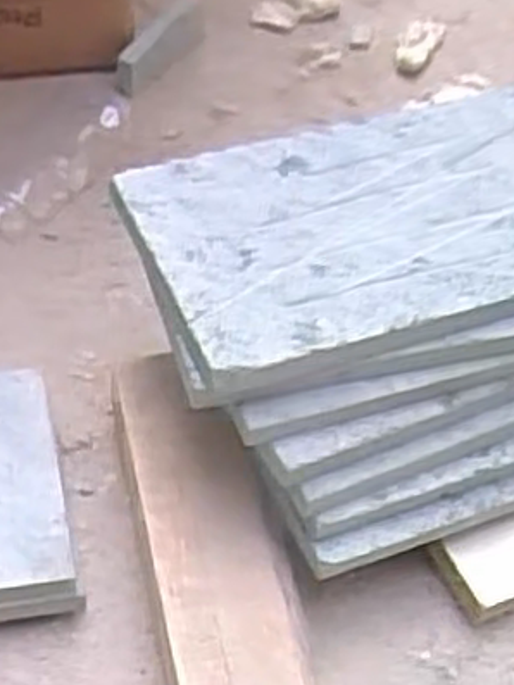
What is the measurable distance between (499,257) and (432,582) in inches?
5.10

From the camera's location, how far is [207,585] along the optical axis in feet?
1.38

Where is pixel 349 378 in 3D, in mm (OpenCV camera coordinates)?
(31, 13, 412)

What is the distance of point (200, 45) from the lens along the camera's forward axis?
25.90 inches

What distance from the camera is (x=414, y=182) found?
452 millimetres

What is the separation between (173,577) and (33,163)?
25.5 centimetres

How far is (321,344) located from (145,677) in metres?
0.15

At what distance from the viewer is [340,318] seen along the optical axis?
15.90 inches

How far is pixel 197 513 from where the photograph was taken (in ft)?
1.44

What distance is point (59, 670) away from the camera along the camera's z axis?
435 millimetres

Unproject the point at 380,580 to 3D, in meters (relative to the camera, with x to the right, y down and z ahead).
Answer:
(0.049, 0.095, 0.468)

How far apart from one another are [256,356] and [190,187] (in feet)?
0.26

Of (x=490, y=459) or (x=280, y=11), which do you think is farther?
(x=280, y=11)

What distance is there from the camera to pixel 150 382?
1.547 feet

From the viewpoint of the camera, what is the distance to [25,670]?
1.421 ft

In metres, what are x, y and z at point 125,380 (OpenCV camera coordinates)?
(-0.053, 0.015, 0.474)

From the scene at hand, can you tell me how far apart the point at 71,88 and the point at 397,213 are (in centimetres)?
25.7

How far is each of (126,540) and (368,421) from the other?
121 millimetres

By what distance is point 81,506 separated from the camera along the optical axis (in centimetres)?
48.2
